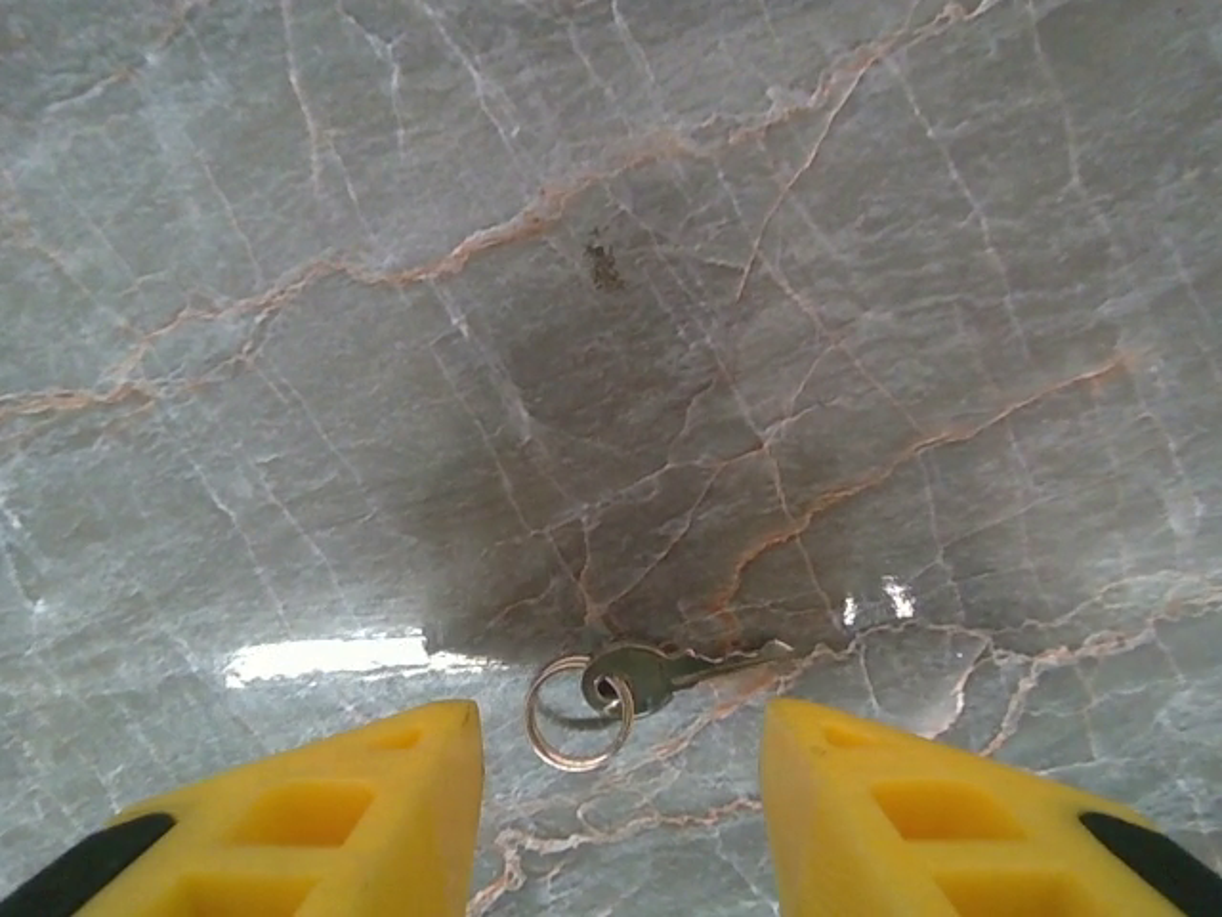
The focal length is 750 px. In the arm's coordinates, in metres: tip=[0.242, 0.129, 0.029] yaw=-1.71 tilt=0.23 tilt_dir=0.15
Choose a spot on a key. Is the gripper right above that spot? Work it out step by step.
Key: pixel (669, 673)
Spot straight below the gripper: (628, 669)
Error right in the image ≈ 0.005 m
Error up in the image ≈ -0.001 m
Image right, in the arm's axes = (cos(yaw), sin(yaw)) = (cos(-1.71), sin(-1.71)) = (-0.139, -0.990)
Image up, in the arm's axes = (-sin(yaw), cos(yaw)) = (0.990, -0.139)
Move = error right · image right + error up · image up = 0.005 · (-0.139, -0.990) + (-0.001) · (0.990, -0.139) = (-0.002, -0.005) m
Target = tip + move = (0.242, 0.129) + (-0.002, -0.005) = (0.240, 0.124) m
Distance to move = √((-0.002)² + (-0.005)²) = 0.005 m
Lined up (within 0.02 m)? 0.005 < 0.02, so yes
